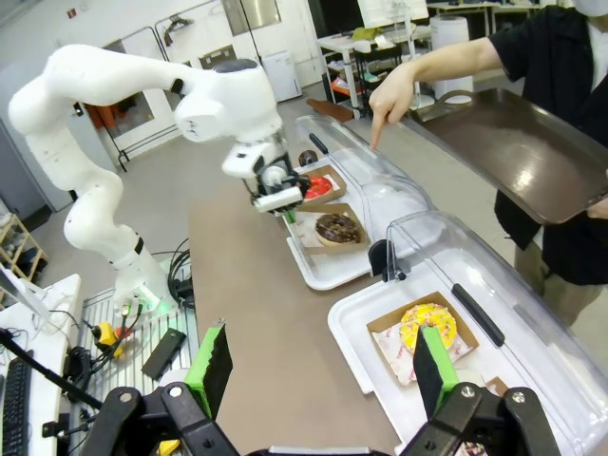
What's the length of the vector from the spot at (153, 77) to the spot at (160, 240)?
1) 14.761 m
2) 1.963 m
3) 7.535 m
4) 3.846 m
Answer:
2
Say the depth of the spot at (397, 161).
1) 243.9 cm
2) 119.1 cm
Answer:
1
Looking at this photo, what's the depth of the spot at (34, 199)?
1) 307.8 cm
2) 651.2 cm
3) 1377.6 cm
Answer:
1
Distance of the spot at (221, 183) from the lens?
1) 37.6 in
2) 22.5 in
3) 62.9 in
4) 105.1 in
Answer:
4
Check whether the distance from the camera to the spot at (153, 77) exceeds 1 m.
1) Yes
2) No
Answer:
2
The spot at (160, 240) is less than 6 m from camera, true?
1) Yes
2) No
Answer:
1
